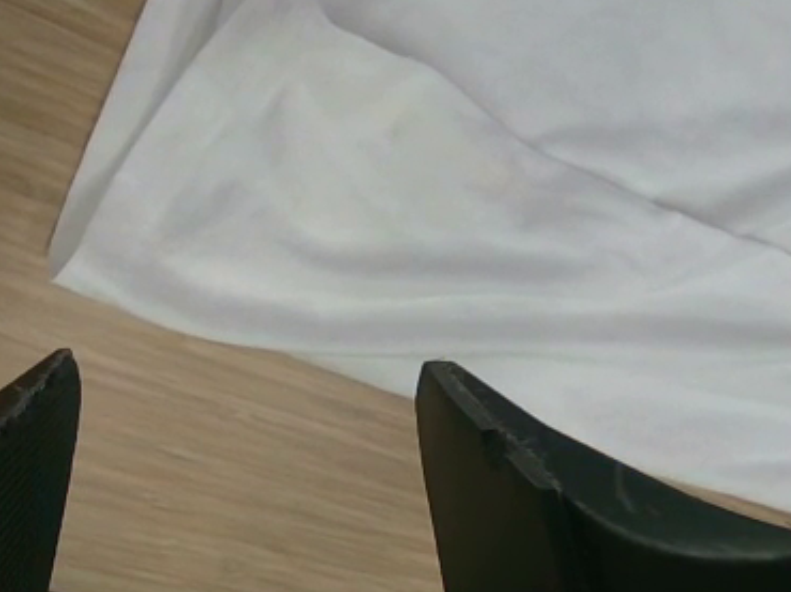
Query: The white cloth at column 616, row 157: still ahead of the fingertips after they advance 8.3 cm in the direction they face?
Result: Yes
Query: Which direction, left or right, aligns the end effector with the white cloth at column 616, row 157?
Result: Right
